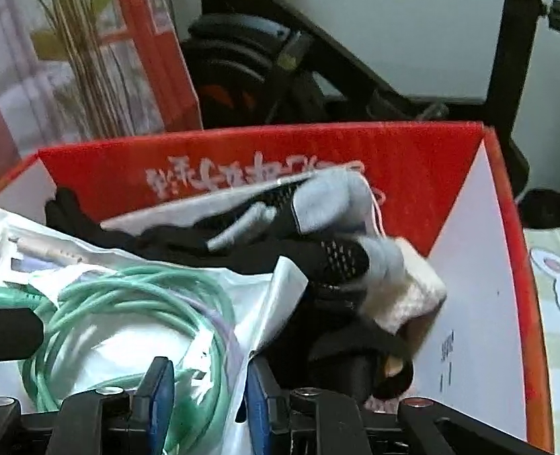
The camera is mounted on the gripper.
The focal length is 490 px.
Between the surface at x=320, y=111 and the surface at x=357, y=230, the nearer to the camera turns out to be the surface at x=357, y=230.
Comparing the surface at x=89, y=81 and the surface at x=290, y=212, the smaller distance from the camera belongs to the surface at x=290, y=212.
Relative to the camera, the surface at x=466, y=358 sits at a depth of 18.4 cm.
